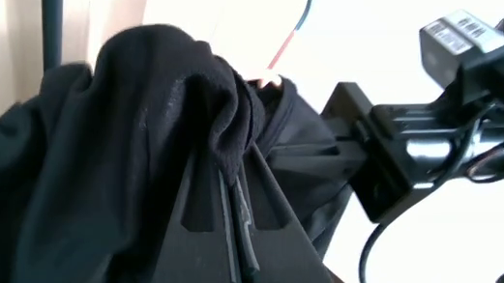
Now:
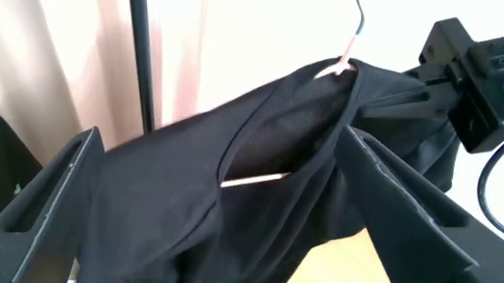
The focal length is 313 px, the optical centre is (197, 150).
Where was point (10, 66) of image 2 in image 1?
out of view
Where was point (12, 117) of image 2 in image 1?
out of view
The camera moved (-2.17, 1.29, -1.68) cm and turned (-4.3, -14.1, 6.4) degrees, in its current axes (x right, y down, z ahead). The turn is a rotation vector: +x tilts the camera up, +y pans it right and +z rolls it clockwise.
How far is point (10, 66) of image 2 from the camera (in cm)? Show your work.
Same point in image 1: out of view, so can't triangulate
Estimated depth ≈ 58.6 cm
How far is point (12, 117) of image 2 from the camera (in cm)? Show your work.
Same point in image 1: out of view, so can't triangulate
Estimated depth ≈ 64.5 cm
